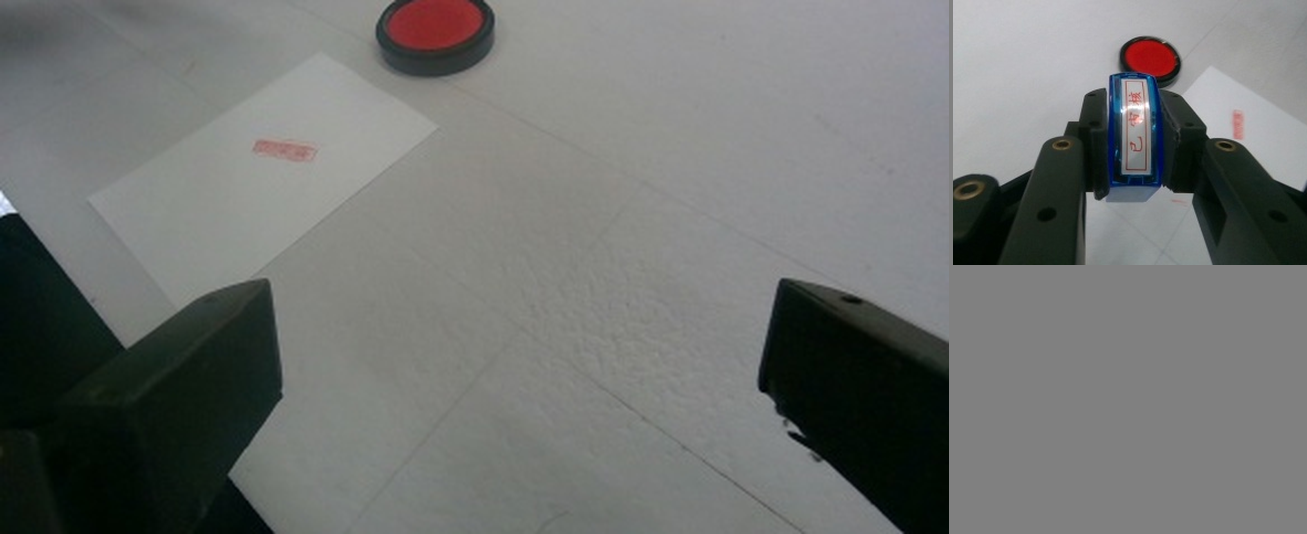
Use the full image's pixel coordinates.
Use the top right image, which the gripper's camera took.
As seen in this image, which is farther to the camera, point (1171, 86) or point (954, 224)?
point (1171, 86)

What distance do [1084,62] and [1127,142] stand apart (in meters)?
0.190

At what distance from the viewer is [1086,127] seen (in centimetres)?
8.6

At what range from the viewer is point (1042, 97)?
23.3cm

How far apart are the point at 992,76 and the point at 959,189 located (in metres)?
0.216

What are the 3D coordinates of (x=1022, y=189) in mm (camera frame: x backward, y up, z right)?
(-75, -18, -35)

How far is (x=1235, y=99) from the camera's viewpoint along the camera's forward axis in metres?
0.268

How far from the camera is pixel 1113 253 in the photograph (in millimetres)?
176

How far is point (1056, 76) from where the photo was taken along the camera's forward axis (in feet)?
0.815

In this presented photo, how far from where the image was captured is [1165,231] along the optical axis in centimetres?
19.0

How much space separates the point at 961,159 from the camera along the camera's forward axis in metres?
0.191

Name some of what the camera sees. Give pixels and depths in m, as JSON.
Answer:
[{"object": "stamp", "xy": [1134, 137], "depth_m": 0.100}]

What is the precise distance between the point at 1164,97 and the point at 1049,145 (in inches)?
2.25

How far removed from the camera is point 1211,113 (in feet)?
0.835

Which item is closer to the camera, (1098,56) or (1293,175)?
(1293,175)

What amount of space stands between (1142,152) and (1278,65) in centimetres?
28.7

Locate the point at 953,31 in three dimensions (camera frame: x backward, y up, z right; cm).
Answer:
(-25.9, 11.6, -20.1)

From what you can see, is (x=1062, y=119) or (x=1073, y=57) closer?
(x=1062, y=119)
